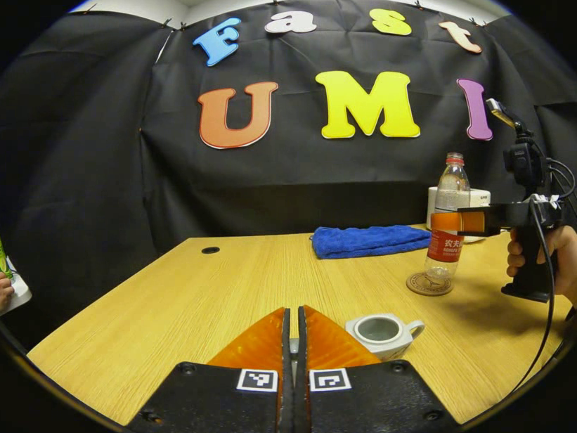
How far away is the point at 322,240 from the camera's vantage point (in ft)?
1.796

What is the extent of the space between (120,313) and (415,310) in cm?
46.2

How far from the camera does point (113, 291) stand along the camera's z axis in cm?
32.7

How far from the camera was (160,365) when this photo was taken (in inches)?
6.59

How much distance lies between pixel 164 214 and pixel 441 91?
3.882 feet

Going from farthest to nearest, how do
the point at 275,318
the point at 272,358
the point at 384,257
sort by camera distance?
the point at 384,257, the point at 275,318, the point at 272,358

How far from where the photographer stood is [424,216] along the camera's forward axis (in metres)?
0.680

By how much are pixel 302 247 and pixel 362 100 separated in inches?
22.54

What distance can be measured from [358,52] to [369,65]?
0.268 feet

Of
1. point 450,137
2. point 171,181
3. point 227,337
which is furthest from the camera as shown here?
point 171,181

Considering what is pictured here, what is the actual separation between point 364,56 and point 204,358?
1001 millimetres

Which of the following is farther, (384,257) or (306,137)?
(306,137)

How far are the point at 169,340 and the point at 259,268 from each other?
277mm

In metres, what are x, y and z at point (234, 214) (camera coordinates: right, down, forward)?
(-0.186, -0.007, 0.754)

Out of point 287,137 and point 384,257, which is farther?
point 287,137

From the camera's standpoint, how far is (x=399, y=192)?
66.4cm

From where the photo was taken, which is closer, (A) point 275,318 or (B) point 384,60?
(A) point 275,318

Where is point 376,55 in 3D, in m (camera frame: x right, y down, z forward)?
(0.315, -0.675, 0.576)

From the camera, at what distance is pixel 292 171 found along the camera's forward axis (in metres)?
0.697

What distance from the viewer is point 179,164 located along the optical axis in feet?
2.402

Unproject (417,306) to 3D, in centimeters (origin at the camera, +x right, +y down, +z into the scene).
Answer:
(19.1, 15.3, 26.9)

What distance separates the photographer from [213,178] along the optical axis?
72.7 centimetres

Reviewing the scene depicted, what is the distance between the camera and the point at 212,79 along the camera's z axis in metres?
0.697
